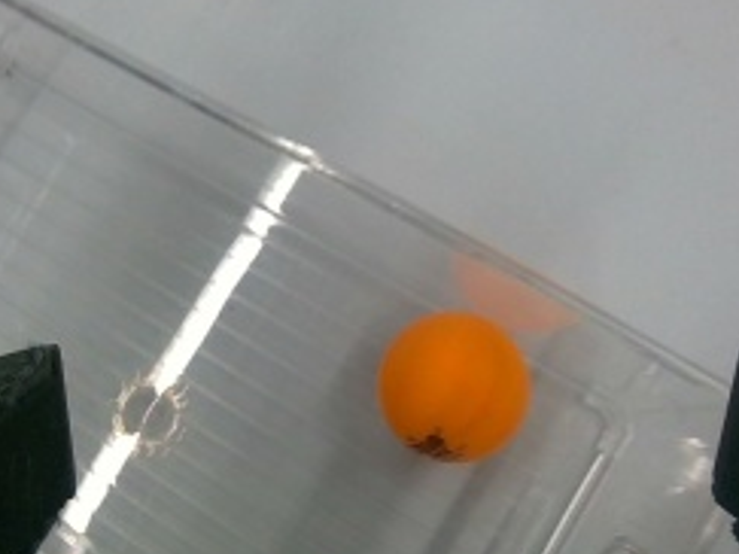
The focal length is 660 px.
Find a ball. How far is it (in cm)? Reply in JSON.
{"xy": [454, 385], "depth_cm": 16.4}
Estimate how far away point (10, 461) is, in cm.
7.2
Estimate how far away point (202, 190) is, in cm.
22.6
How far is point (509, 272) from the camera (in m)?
0.210
